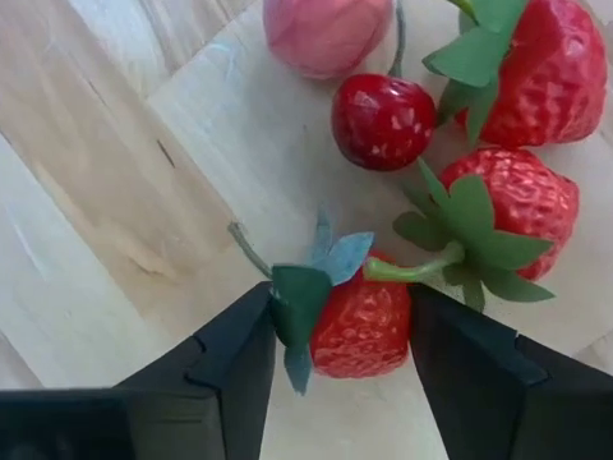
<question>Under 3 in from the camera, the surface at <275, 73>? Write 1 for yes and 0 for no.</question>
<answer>0</answer>
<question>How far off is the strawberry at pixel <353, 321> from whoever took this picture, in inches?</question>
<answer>Estimated at 3.6 in.</answer>
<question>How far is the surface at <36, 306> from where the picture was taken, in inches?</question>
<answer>Around 5.3 in.</answer>
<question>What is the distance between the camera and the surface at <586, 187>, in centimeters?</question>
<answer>Somewhere near 10.4 cm.</answer>
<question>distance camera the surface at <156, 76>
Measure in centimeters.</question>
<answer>Around 12.0 cm.</answer>
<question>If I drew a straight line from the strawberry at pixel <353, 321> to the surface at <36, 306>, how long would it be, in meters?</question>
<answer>It's about 0.105 m.</answer>
